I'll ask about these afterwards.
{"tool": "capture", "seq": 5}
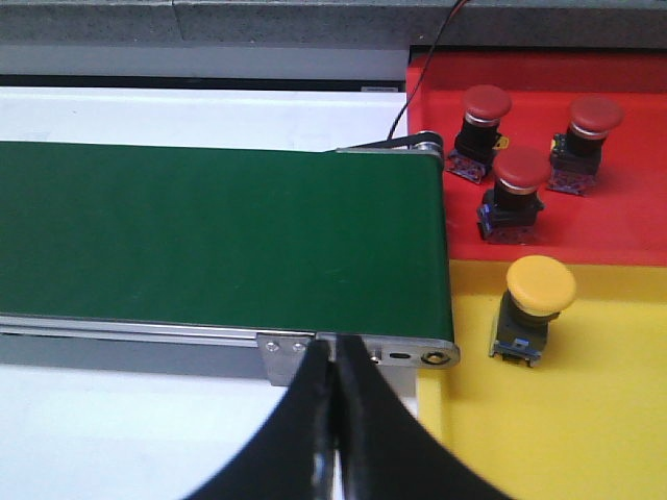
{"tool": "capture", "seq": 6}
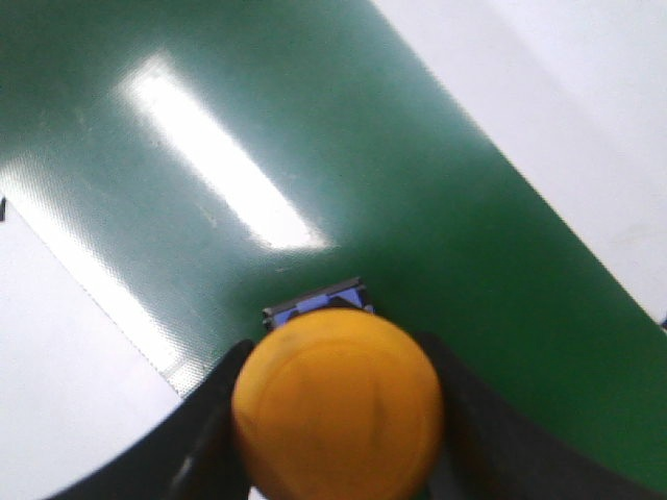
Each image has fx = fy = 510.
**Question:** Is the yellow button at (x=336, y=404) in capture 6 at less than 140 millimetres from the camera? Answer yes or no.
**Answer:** yes

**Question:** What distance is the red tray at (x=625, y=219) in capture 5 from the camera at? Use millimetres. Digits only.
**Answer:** 412

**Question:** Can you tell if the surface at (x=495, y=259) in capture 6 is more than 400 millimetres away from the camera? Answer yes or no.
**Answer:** no

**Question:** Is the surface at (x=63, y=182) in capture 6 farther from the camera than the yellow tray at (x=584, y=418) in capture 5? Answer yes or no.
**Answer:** no

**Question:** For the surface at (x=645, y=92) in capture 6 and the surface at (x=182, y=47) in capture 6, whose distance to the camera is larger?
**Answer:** surface at (x=645, y=92) in capture 6

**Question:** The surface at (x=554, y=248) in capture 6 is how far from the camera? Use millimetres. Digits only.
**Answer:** 189

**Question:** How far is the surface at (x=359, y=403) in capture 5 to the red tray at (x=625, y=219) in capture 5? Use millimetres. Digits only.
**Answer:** 403

